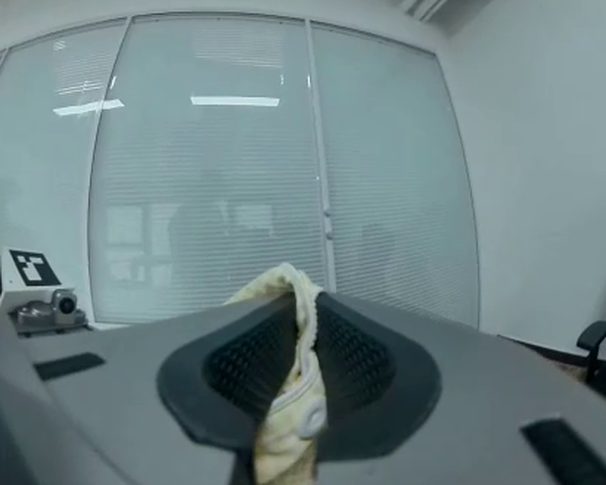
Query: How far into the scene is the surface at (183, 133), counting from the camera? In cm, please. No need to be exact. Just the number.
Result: 86
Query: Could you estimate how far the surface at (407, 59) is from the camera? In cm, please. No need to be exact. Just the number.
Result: 112
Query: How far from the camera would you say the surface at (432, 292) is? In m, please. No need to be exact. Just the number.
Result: 1.21
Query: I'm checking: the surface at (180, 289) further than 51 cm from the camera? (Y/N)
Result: Y
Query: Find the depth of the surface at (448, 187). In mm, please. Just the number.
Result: 1216
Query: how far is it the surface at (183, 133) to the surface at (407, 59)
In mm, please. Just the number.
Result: 1527
